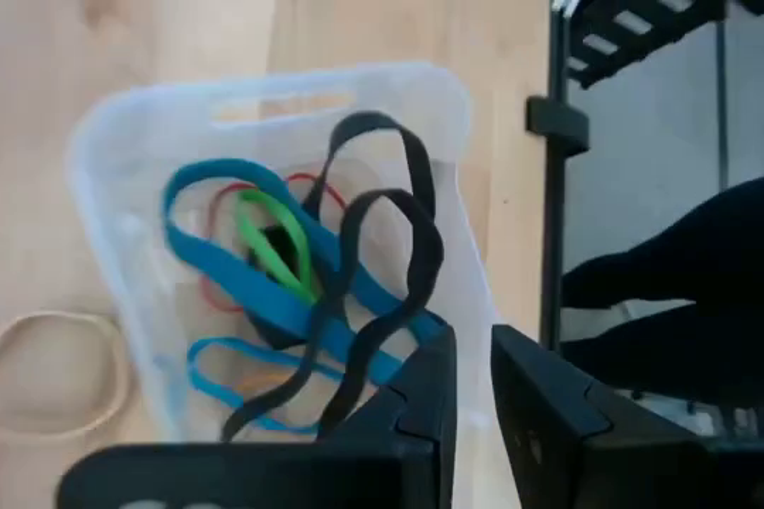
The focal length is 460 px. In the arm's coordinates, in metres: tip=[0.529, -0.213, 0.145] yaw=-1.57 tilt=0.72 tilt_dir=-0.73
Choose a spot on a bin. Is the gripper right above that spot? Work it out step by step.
Bin: pixel (113, 156)
Where the gripper would land: (325, 337)
Gap right in the image ≈ -0.088 m
Gap up in the image ≈ 0.078 m
Image right, in the arm's axes = (cos(yaw), sin(yaw)) = (cos(-1.57), sin(-1.57)) = (0.001, -1.000)
Image up, in the arm's axes = (-sin(yaw), cos(yaw)) = (1.000, 0.001)
Move = gap right · image right + gap up · image up = -0.088 · (0.001, -1.000) + 0.078 · (1.000, 0.001) = (0.078, 0.088) m
Goal = tip + move = (0.529, -0.213) + (0.078, 0.088) = (0.607, -0.125) m
Distance to move = √(0.078² + 0.088²) = 0.118 m
Lined up (within 0.02 m)? 0.118 ≥ 0.02, so no
